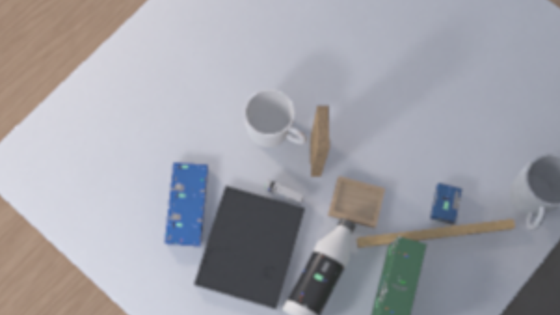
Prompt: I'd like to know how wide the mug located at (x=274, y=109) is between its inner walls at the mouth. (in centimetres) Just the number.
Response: 8.1

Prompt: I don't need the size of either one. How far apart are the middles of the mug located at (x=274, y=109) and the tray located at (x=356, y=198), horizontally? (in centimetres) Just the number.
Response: 20.9

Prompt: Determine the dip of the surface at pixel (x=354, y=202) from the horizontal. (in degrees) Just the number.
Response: 1

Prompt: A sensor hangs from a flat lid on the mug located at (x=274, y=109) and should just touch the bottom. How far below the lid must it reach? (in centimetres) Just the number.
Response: 6.6

